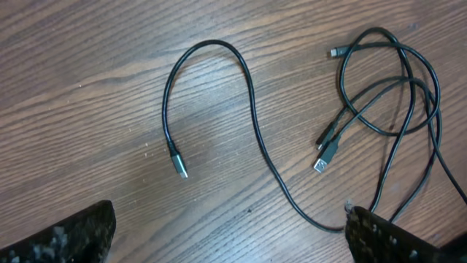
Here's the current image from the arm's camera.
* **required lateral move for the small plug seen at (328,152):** right
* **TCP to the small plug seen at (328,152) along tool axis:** 171 millimeters
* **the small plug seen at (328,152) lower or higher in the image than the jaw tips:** higher
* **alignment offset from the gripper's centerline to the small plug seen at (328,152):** right 112 millimeters, then down 73 millimeters
